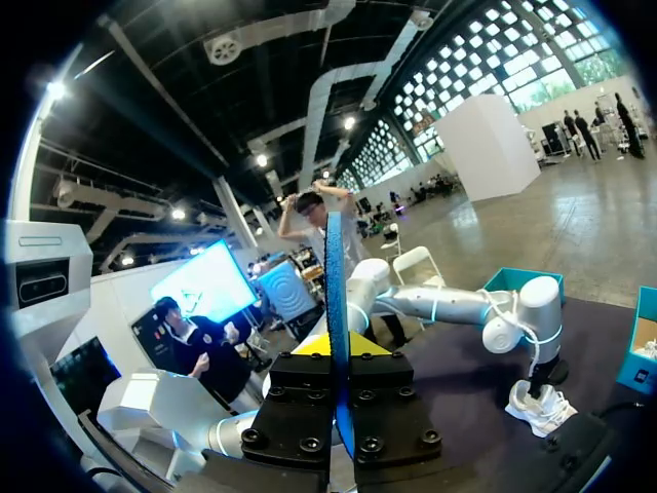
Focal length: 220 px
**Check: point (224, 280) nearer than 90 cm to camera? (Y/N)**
N

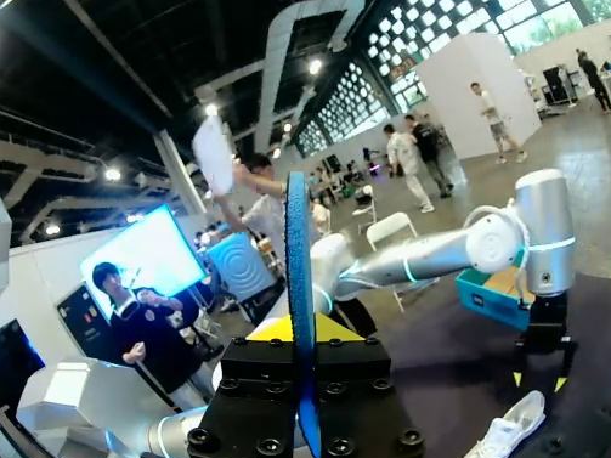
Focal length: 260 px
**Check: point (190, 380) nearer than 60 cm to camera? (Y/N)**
N

